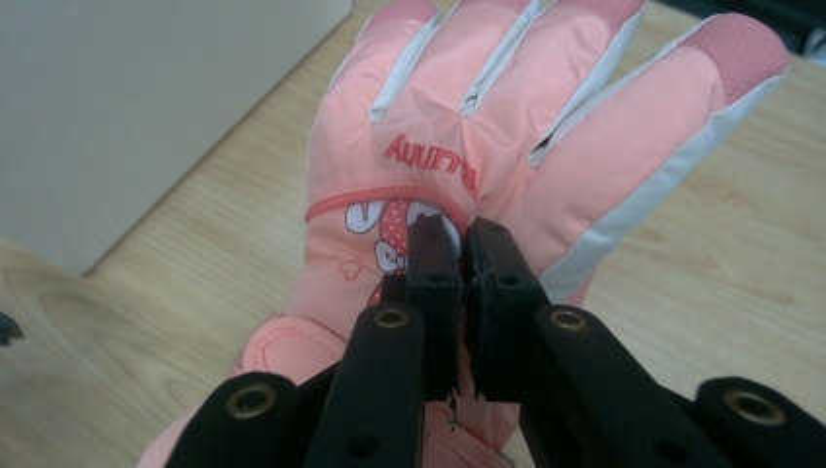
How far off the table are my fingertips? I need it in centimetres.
The fingertips are 13.5 cm off the table.
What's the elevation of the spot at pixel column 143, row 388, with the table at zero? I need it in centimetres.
Measured up from the table, the spot at pixel column 143, row 388 is at 0.0 cm.
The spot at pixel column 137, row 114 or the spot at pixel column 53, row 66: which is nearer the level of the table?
Of the spot at pixel column 137, row 114 and the spot at pixel column 53, row 66, the spot at pixel column 137, row 114 is lower.
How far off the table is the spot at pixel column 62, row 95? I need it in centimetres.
The spot at pixel column 62, row 95 is 9.1 cm above the table.
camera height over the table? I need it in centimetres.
The camera is 23.7 cm above the table.
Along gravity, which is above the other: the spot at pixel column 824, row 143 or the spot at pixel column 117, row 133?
The one that's higher is the spot at pixel column 117, row 133.
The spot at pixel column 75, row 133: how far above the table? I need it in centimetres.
The spot at pixel column 75, row 133 is 7.3 cm above the table.
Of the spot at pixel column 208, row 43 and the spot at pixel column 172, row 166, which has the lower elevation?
The one that's lower is the spot at pixel column 172, row 166.
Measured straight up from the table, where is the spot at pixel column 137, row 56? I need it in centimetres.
Relative to the table, the height of the spot at pixel column 137, row 56 is 8.6 cm.
